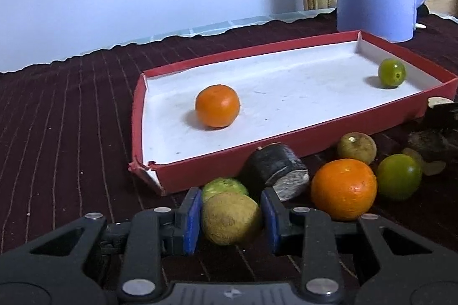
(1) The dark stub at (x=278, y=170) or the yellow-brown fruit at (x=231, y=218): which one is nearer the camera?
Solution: The yellow-brown fruit
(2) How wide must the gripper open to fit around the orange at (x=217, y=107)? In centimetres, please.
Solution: 4.2 centimetres
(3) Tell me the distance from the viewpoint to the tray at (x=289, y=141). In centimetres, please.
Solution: 22.6 centimetres
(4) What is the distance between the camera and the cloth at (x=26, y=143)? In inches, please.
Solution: 12.6 inches
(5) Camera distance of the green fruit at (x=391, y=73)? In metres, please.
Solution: 0.313 metres
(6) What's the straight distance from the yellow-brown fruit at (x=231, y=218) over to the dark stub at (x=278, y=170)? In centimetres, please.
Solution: 7.7 centimetres
